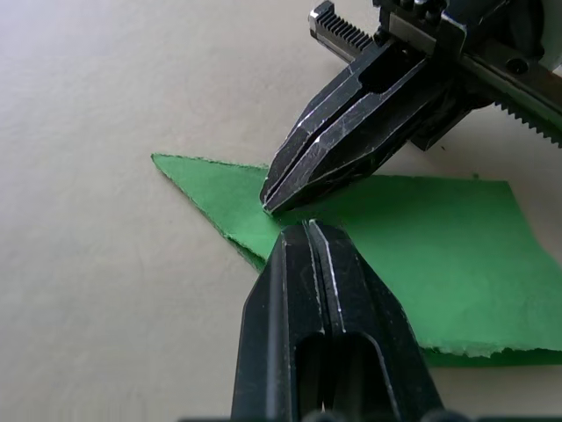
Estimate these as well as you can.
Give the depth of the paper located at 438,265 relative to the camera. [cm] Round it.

Approx. 11 cm

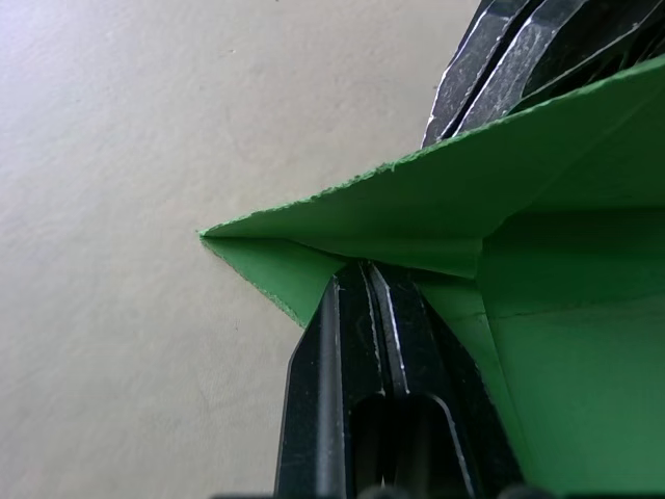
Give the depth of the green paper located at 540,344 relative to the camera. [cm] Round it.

Approx. 10 cm

